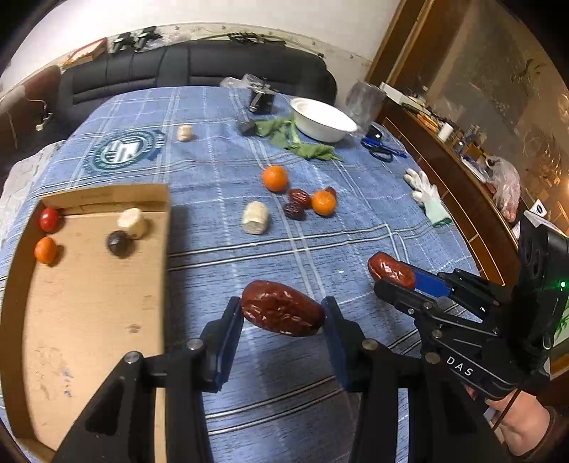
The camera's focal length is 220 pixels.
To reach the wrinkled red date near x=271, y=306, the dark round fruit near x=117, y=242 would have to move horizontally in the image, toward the right.
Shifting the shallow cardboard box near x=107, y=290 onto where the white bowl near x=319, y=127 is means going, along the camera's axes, 23cm right, 26cm up and 21cm forward.
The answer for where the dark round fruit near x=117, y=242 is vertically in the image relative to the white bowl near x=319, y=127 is down.
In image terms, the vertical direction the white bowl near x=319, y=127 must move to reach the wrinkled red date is down.
